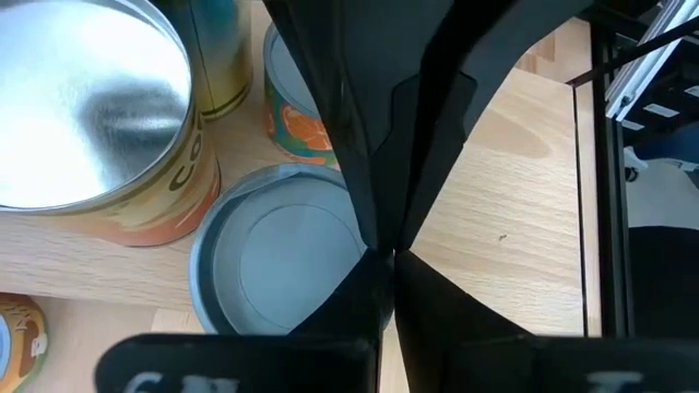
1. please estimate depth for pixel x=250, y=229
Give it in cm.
11.5 cm
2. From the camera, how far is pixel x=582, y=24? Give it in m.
0.370 m
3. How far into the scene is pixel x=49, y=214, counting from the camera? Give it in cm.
8.5 cm
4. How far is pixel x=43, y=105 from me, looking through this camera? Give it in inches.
3.5 in
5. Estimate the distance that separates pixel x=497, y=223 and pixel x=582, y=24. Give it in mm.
287 mm
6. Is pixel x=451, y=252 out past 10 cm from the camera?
yes
